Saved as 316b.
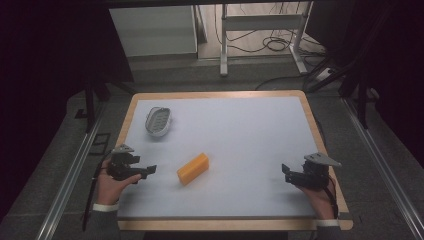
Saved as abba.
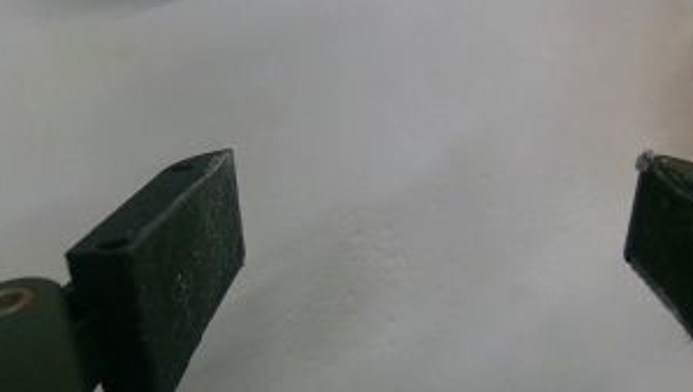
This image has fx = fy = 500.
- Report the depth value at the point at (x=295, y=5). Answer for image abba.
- 17.9 cm.
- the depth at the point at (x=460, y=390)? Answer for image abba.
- Around 13.1 cm.
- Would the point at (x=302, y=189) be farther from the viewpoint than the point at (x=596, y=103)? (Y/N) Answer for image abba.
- N
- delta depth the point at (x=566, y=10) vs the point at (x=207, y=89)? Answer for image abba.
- By about 3.0 cm.
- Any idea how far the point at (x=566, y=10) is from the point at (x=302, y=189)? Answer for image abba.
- Somewhere around 13.1 cm.
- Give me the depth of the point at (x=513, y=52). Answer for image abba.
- It's about 18.0 cm away.
